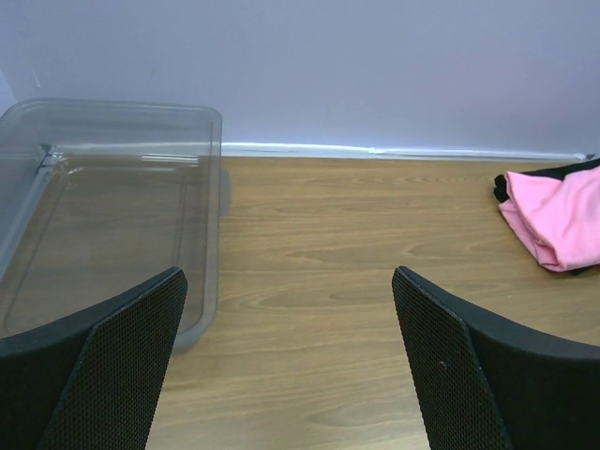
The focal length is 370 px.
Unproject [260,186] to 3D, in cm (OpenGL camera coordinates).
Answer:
(-7.2, 7.5, -62.5)

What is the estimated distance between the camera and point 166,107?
2.031 ft

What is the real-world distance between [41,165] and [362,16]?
0.56 meters

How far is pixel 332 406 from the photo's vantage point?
39.8cm

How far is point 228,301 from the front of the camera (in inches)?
18.41

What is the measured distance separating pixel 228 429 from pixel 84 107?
54.8 centimetres

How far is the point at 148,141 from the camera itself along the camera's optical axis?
0.64 meters

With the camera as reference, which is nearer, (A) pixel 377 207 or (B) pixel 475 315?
(B) pixel 475 315

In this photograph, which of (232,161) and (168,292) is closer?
(168,292)

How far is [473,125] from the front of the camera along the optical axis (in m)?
0.76

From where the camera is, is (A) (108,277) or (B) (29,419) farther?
(A) (108,277)

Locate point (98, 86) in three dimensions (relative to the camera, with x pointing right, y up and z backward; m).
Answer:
(-0.331, 0.233, -0.590)

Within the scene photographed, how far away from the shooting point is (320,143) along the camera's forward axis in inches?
28.95

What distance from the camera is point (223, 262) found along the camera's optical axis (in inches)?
19.99

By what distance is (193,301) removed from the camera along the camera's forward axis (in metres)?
0.46

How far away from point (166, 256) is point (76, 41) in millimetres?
351

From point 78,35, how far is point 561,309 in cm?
81.4
